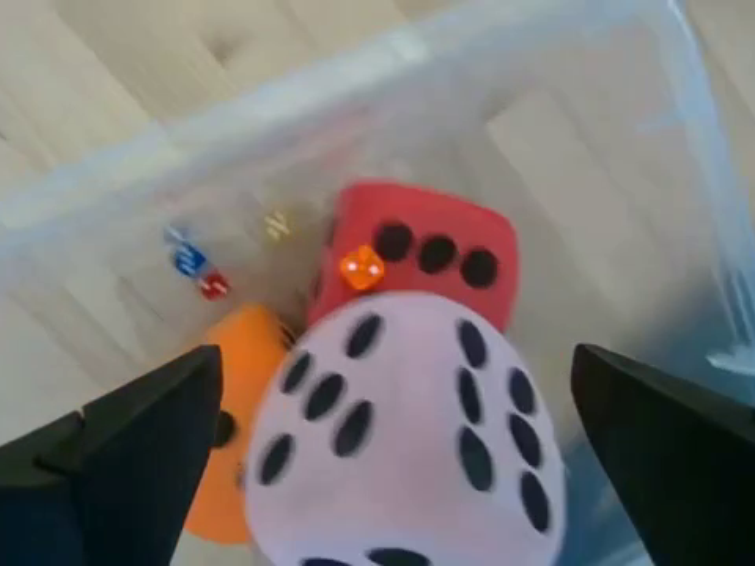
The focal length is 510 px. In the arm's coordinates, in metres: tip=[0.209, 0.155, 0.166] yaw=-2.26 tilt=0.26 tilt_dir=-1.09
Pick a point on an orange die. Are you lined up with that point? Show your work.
Orange die: at (364, 269)
Spot straight below the gripper: (367, 309)
Gap right in the picture ≈ 0.002 m
Gap up in the picture ≈ 0.010 m
Picture right, in the arm's axes = (cos(yaw), sin(yaw)) = (cos(-2.26), sin(-2.26)) = (-0.636, -0.772)
Picture up, in the arm's axes = (-sin(yaw), cos(yaw)) = (0.772, -0.636)
Move = gap right × picture right + gap up × picture up = 0.002 × (-0.636, -0.772) + 0.010 × (0.772, -0.636) = (0.006, -0.008) m
New position = tip + move = (0.209, 0.155) + (0.006, -0.008) = (0.215, 0.147) m
Distance to move = √(0.006² + (-0.008)²) = 0.010 m
Lined up (within 0.02 m)? 0.010 < 0.02, so yes
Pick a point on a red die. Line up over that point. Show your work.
Red die: at (441, 238)
Spot straight below the gripper: (367, 309)
Gap right in the picture ≈ 0.033 m
Gap up in the picture ≈ 0.023 m
Picture right, in the arm's axes = (cos(yaw), sin(yaw)) = (cos(-2.26), sin(-2.26)) = (-0.636, -0.772)
Picture up, in the arm's axes = (-sin(yaw), cos(yaw)) = (0.772, -0.636)
Move = gap right × picture right + gap up × picture up = 0.033 × (-0.636, -0.772) + 0.023 × (0.772, -0.636) = (-0.003, -0.040) m
New position = tip + move = (0.209, 0.155) + (-0.003, -0.040) = (0.206, 0.115) m
Distance to move = √((-0.003)² + (-0.040)²) = 0.040 m
Lined up to begin with (within 0.02 m)? 0.040 ≥ 0.02, so no
